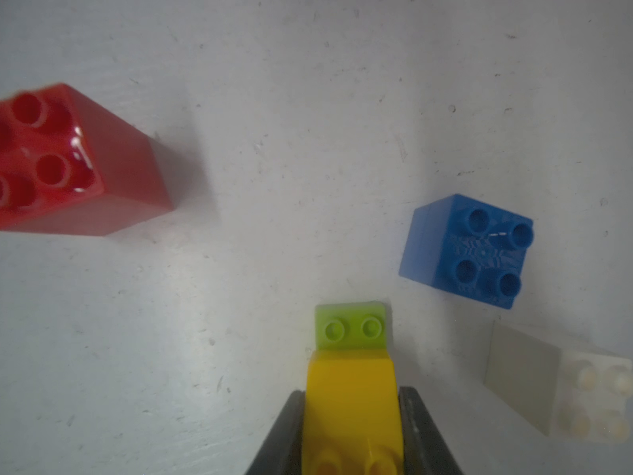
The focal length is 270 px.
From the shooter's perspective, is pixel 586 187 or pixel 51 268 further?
pixel 586 187

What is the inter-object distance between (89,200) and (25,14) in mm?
91

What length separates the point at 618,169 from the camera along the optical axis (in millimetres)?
133

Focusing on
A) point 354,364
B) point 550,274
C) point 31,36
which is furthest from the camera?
point 550,274

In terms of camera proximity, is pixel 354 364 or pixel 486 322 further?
pixel 486 322

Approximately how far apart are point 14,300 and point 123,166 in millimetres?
75

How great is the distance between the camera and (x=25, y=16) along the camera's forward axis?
0.360ft

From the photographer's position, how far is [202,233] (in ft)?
0.380

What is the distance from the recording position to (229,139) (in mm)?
116

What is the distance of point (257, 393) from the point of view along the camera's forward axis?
0.119m

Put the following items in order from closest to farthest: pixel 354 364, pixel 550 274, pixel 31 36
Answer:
pixel 354 364 → pixel 31 36 → pixel 550 274

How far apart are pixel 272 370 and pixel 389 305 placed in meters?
0.060

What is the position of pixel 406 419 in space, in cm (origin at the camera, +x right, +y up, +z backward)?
(2.7, -5.1, -7.8)

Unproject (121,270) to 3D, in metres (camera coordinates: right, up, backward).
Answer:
(-0.081, -0.013, -0.113)

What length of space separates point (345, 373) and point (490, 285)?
56 mm

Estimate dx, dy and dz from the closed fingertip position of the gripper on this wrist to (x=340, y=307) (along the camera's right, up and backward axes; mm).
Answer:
(2, 25, -20)

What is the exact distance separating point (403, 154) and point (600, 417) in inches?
4.80

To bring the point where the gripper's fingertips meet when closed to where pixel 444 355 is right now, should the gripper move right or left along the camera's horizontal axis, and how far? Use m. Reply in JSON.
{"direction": "right", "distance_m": 0.054}

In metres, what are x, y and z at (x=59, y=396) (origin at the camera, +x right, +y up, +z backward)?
(-0.106, -0.061, -0.112)

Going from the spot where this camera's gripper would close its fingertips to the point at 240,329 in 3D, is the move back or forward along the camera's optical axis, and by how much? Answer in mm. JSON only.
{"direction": "forward", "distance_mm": 25}

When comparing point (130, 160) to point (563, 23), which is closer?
point (130, 160)

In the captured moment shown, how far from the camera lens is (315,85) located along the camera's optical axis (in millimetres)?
119

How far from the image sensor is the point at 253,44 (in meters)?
0.116

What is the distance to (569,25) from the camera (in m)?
0.130

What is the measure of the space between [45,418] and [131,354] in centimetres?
4.1

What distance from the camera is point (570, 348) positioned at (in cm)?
9.5

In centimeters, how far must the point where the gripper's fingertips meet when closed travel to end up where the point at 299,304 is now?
3.9
